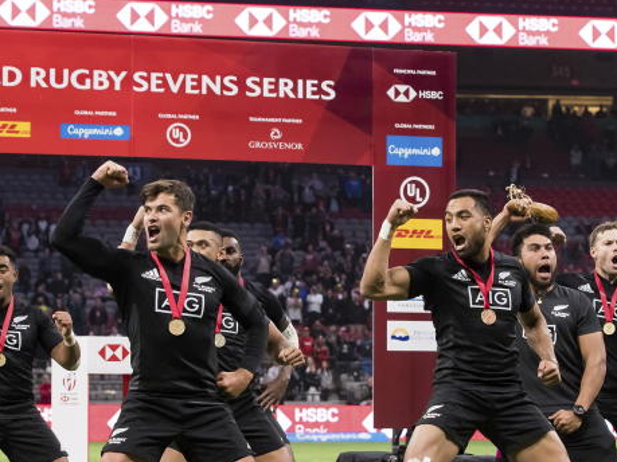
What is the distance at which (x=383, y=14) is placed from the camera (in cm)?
8007

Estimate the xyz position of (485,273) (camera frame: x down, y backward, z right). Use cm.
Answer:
(24, -1793, 101)

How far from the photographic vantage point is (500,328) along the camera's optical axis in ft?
58.3

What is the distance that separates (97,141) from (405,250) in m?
3.06

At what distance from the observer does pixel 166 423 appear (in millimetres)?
16354

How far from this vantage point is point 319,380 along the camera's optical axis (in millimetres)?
68515

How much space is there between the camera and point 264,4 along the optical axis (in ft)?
260

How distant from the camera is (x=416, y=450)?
1730 centimetres

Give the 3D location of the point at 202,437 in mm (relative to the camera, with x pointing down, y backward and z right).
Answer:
(1074, -16432, -553)

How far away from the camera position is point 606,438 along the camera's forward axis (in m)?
20.1

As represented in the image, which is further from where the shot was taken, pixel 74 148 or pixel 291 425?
pixel 291 425

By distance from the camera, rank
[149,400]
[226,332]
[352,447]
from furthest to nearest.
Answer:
[352,447] > [226,332] > [149,400]

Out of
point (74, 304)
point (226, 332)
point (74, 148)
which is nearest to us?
point (226, 332)

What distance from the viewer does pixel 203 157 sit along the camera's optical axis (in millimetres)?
29529

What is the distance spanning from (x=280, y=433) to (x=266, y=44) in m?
9.40

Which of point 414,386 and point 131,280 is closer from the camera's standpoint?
point 131,280

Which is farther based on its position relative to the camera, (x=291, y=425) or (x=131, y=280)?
(x=291, y=425)

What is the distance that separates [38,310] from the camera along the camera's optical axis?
21.6 m

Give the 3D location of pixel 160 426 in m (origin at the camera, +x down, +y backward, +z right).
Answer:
(1.01, -16.32, -0.76)

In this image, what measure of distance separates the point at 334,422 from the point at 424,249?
122 ft

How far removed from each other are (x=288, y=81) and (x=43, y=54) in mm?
2369

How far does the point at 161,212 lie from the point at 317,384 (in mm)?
51838

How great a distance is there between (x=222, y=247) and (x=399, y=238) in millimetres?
7816
